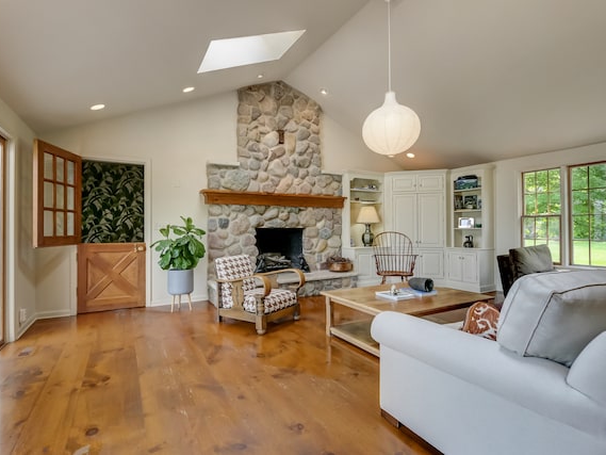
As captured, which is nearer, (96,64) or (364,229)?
(96,64)

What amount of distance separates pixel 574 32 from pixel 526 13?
0.49 meters

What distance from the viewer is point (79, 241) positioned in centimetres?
414

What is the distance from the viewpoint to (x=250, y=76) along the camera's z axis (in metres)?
4.88

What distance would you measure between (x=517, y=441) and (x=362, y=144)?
5.97 metres

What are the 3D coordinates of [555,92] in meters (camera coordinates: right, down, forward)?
(2.96, -1.59, 3.98)

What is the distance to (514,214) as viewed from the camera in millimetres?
5610

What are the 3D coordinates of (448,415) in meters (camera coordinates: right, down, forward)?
(0.67, 0.86, 1.54)

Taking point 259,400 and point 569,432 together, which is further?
point 259,400

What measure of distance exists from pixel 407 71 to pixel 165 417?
4.64 meters

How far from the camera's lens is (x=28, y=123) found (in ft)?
12.4

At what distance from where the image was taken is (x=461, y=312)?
14.9 ft

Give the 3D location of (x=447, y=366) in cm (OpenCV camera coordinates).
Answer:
(64, 61, 150)

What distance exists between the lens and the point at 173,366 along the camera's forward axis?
9.04 feet

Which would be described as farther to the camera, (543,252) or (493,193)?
(493,193)

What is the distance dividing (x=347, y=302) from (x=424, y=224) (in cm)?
369

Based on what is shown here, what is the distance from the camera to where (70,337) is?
3.49 meters

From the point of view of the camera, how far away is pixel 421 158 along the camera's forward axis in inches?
258

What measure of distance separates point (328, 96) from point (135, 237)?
4312 millimetres

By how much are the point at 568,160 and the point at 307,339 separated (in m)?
4.63

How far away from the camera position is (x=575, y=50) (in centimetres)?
339

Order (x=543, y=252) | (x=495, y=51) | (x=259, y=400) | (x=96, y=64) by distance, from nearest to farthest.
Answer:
(x=259, y=400)
(x=96, y=64)
(x=495, y=51)
(x=543, y=252)

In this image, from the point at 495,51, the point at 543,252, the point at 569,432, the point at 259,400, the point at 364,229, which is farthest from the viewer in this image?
the point at 364,229
